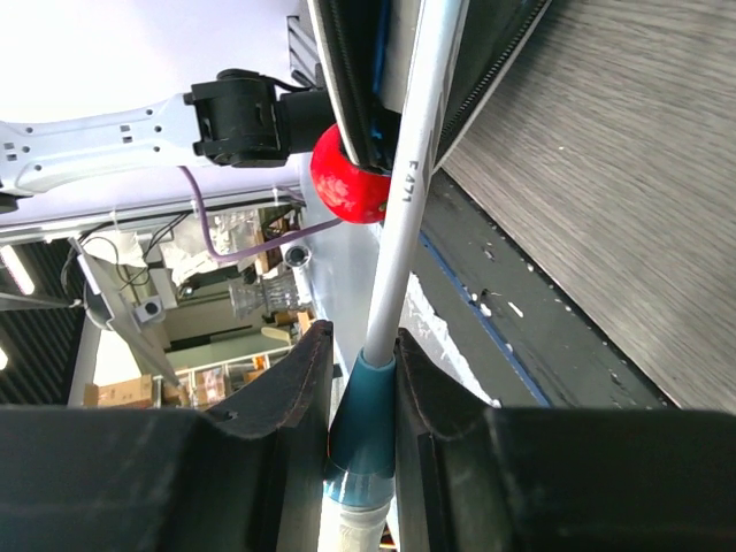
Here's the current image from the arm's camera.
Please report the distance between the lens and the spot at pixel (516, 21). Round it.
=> Approx. 17 cm
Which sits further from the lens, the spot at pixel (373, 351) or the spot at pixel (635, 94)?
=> The spot at pixel (635, 94)
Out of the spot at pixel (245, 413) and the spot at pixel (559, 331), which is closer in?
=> The spot at pixel (245, 413)
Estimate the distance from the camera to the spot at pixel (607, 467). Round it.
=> Approx. 3 cm
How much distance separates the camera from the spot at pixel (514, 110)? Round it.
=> Approx. 22 cm
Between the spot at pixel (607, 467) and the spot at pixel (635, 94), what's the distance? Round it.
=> Approx. 16 cm
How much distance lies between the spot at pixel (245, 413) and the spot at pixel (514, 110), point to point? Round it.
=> Approx. 20 cm
